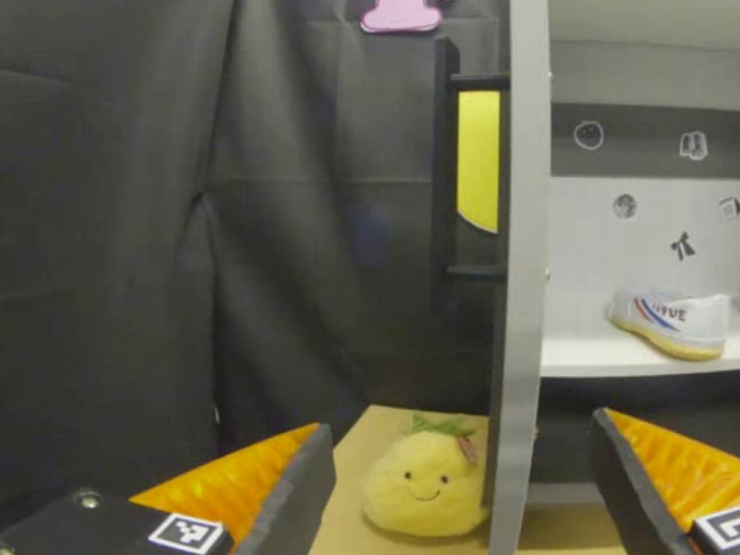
Q: Tell me whether the point at (x=719, y=357) is closer to the camera than the point at (x=194, y=226). Return JSON.
A: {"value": true}
Q: In this image, which is closer: the point at (x=209, y=30) or the point at (x=572, y=301)? Return JSON.
A: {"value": "point at (x=572, y=301)"}
Q: Does the camera see the point at (x=390, y=359) from a shorter distance than the plush toy at (x=426, y=487)? Return JSON.
A: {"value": false}
Q: What is the distance between the plush toy at (x=426, y=487) and the point at (x=572, y=301), measured point to point? (in centimetres) Return JSON.
A: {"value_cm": 40.5}
Q: How far off is the point at (x=624, y=49) from whoever took this picture? (in centimetres) Return JSON.
A: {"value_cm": 61.0}
Q: How far into the scene is the point at (x=149, y=152), counting from the camera? (in centimetres) Return JSON.
A: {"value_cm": 91.9}
Q: need distance the point at (x=149, y=152) to the point at (x=209, y=30)
(in centimetres) Return JSON.
A: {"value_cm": 40.1}
